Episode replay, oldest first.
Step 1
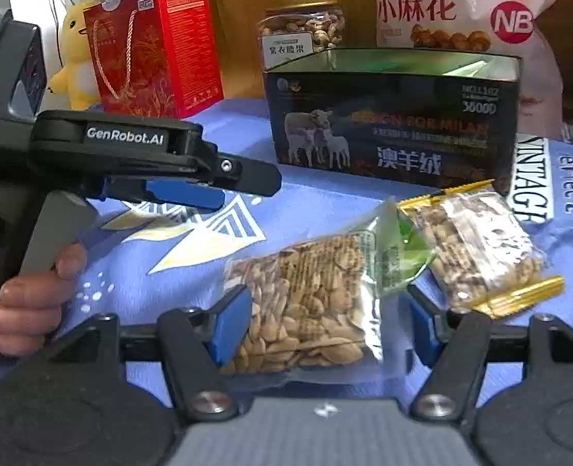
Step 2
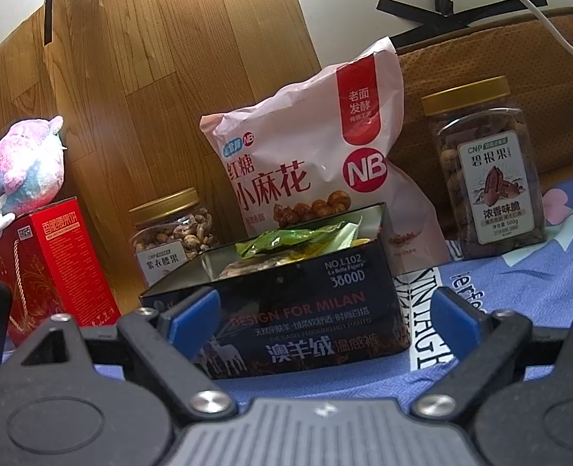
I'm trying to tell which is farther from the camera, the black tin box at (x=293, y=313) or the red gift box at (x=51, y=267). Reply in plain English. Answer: The farther one is the red gift box.
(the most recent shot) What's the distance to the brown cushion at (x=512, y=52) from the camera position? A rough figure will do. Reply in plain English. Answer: 34 centimeters or so.
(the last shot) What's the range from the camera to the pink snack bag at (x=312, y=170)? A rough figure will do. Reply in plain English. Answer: About 37 centimeters from the camera.
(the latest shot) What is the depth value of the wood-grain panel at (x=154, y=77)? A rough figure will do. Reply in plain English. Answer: It's 46 centimeters away.
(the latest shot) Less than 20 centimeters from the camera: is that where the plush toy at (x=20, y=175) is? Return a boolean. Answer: false
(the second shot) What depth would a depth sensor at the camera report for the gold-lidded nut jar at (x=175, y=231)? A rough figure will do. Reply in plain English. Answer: About 42 centimeters.
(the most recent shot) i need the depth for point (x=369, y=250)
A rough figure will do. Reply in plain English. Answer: Maybe 24 centimeters.
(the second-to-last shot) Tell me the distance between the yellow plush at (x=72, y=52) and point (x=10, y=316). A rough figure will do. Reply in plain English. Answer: That's roughly 60 centimeters.
